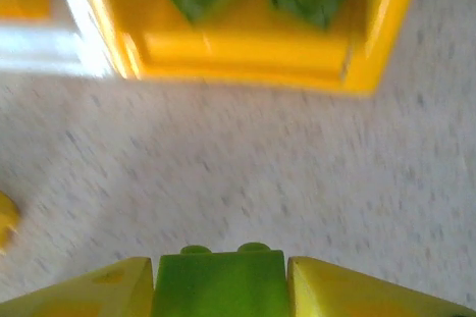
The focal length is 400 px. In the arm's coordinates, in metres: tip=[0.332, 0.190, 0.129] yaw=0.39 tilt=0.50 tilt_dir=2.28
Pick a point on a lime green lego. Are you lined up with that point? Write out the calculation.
Lime green lego: at (217, 280)
Where the gripper would land: (219, 277)
Offset right in the picture ≈ 0.000 m
Offset up in the picture ≈ 0.000 m
Picture right, in the arm's axes = (cos(yaw), sin(yaw)) = (cos(0.39), sin(0.39)) = (0.925, 0.380)
Picture up, in the arm's axes = (-sin(yaw), cos(yaw)) = (-0.380, 0.925)
Move = offset right × picture right + offset up × picture up = 0.000 × (0.925, 0.380) + 0.000 × (-0.380, 0.925) = (0.000, 0.000) m
New position = tip + move = (0.332, 0.190) + (0.000, 0.000) = (0.332, 0.190) m
Distance to move = √(0.000² + 0.000²) = 0.000 m
Lined up (within 0.02 m)? 0.000 < 0.02, so yes
